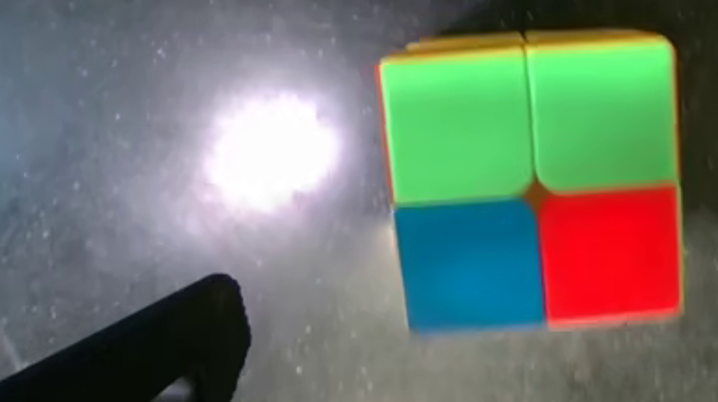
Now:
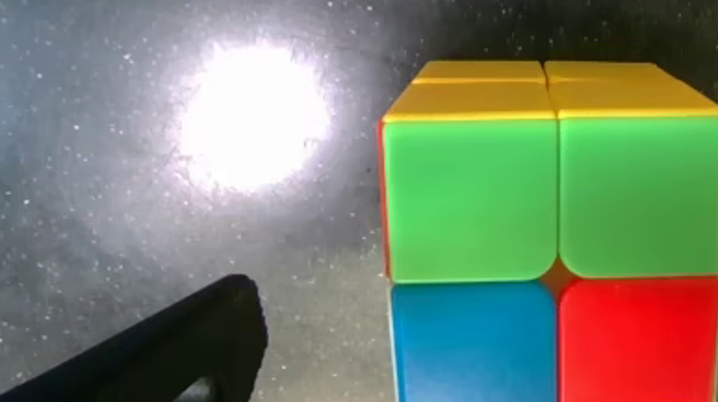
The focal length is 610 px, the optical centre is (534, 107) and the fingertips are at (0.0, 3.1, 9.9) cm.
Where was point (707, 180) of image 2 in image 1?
[656, 97]
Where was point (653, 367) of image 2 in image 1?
[624, 270]
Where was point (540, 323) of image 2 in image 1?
[523, 235]
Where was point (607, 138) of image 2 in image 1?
[568, 64]
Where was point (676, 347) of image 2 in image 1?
[641, 250]
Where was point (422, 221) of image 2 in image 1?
[416, 148]
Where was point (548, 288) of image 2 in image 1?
[528, 204]
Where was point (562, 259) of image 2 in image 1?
[537, 175]
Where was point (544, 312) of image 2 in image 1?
[526, 226]
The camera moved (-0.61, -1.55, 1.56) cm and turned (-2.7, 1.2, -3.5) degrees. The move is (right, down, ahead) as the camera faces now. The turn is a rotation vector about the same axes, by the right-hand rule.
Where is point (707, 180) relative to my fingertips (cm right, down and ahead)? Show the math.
In image 1: (656, 97)
Lens distortion: small
Without the rotation = (656, 97) rotated by (2.7, -1.2, 3.5) degrees = (644, 75)
Disparity in y = 75 - 180 = -105 px
Pixels from centre = 75 - 107 = -32 px
Depth = (focal length * move down - pixels from centre * move ahead) / disparity = (610 * (-1.55) - (-32) * 1.56) / (-105) = (-945.5 - (-49.92)) / (-105) = -895.58 / (-105) = 8.5 cm
Right of the camera = (x - centre x) * depth / focal length = (707 - 534) * 8.5 / 610 = 2.4 cm
Down from the camera = (y - centre y) * depth / focal length = (180 - 107) * 8.5 / 610 = 1.0 cm
From the fingertips = (right, down, depth) - fingertips = (2.4, 1.0, 8.5) - (0.0, 3.1, 9.9) = (2.4, -2.1, -1.4) cm
Would closing now pinch that exact spot? no
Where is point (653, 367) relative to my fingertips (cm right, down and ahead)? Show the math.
In image 1: (624, 270)
Lens distortion: small
Without the rotation = (624, 270) rotated by (2.7, -1.2, 3.5) degrees = (601, 244)
Disparity in y = 244 - 367 = -123 px
Pixels from centre = 244 - 107 = 137 px
Depth = (focal length * move down - pixels from centre * move ahead) / disparity = (610 * (-1.55) - 137 * 1.56) / (-123) = (-945.5 - 213.72) / (-123) = -1159.22 / (-123) = 9.4 cm
Right of the camera = (x - centre x) * depth / focal length = (653 - 534) * 9.4 / 610 = 1.8 cm
Down from the camera = (y - centre y) * depth / focal length = (367 - 107) * 9.4 / 610 = 4.0 cm
From the fingertips = (right, down, depth) - fingertips = (1.8, 4.0, 9.4) - (0.0, 3.1, 9.9) = (1.8, 0.9, -0.5) cm
Would closing now pinch that exact spot? yes
